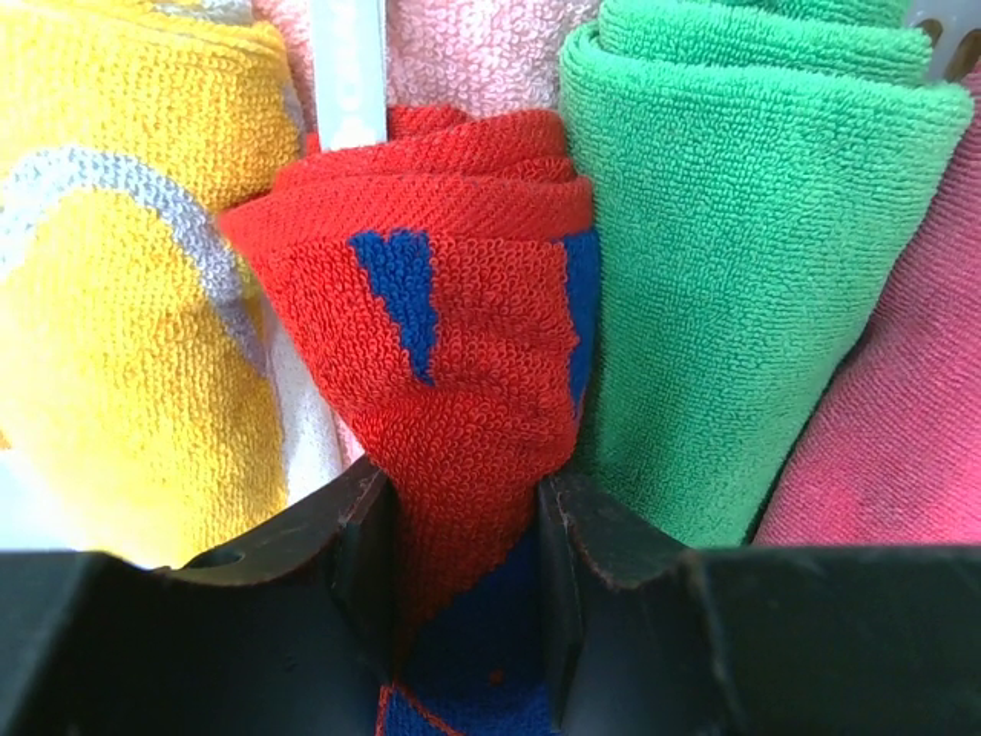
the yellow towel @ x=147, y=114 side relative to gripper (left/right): Left
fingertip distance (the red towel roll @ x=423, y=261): 64 mm
